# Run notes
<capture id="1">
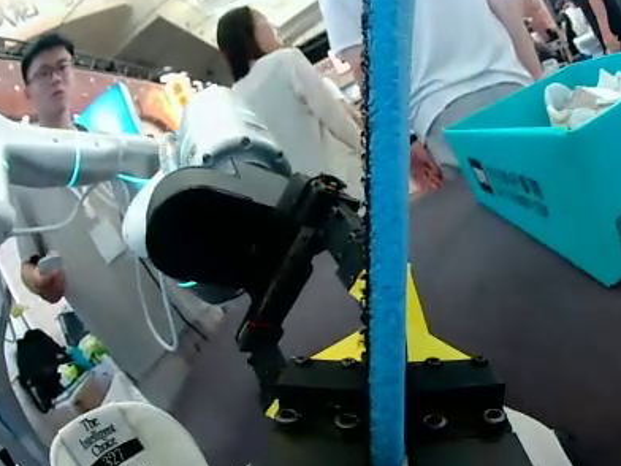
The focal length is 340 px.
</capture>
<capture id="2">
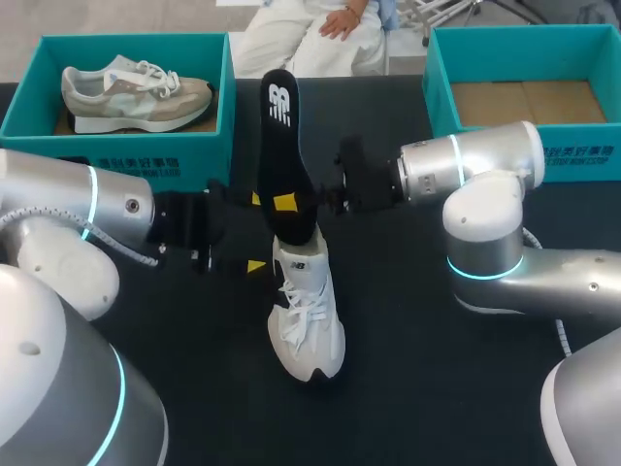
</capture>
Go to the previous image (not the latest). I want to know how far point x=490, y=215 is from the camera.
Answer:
roughly 45 cm
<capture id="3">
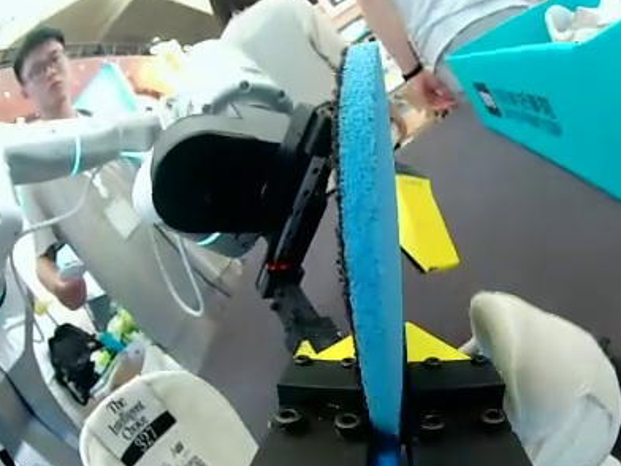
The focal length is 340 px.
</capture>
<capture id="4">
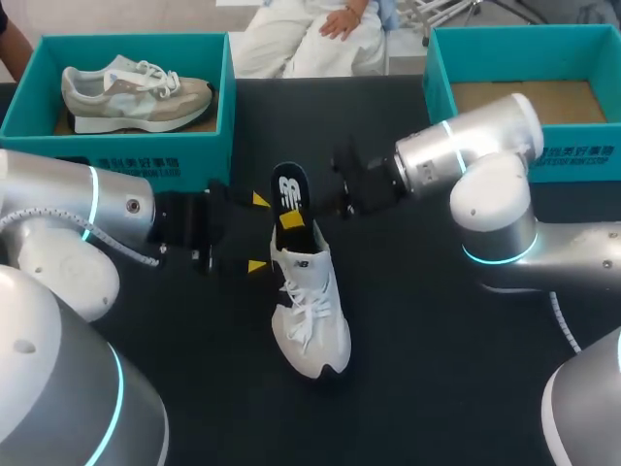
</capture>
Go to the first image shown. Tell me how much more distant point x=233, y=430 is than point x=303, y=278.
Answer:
roughly 14 cm
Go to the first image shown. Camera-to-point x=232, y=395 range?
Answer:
roughly 44 cm
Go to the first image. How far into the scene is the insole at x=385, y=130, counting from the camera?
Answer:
roughly 5 cm
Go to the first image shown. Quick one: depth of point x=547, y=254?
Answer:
roughly 29 cm
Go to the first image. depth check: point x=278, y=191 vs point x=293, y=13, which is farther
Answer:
point x=293, y=13
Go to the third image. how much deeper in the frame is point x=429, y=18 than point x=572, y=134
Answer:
roughly 45 cm
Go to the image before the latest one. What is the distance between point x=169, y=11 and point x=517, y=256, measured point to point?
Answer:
roughly 676 cm
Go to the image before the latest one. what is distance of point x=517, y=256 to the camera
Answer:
roughly 24 cm
